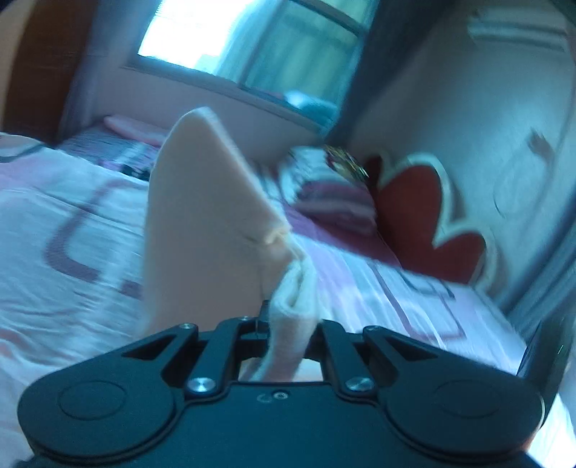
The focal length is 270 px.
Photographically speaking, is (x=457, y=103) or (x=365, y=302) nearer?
(x=365, y=302)

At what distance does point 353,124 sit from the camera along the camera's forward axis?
1864mm

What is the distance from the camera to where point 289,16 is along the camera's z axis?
1544 millimetres

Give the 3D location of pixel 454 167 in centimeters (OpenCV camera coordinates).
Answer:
(102.7, -44.2, 129.8)

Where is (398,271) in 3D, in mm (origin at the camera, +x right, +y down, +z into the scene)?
(307, 74, 649)

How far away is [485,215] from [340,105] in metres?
1.28

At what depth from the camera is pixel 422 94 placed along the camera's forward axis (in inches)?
64.17

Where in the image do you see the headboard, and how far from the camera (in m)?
(428,230), 1.305 m

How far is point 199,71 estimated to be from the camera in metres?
1.55

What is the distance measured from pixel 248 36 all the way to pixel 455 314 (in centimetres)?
213.9

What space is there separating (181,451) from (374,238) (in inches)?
65.46

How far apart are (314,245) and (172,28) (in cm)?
209.9

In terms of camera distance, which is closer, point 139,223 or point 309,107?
point 139,223

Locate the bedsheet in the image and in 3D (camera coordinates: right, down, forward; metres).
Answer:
[378,288], at (0.201, 0.093, 0.519)

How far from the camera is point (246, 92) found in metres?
1.71

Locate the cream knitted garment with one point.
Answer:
[202, 216]

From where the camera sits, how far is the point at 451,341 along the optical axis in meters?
0.47

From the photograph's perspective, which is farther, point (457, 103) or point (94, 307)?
point (457, 103)

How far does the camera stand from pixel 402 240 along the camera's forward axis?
4.851 feet

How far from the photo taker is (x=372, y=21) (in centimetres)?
136.9
